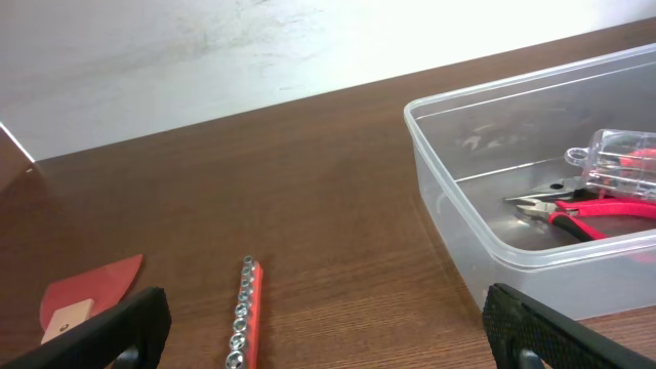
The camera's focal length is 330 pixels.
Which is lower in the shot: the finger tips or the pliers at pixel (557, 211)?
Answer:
The finger tips
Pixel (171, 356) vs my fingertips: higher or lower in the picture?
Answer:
Lower
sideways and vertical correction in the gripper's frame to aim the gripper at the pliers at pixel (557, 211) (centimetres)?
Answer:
right: 19.5, then down: 7.2
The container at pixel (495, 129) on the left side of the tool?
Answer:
No
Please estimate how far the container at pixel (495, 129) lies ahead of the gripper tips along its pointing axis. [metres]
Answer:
0.237
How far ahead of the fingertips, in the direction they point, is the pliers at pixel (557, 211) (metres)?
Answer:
0.173
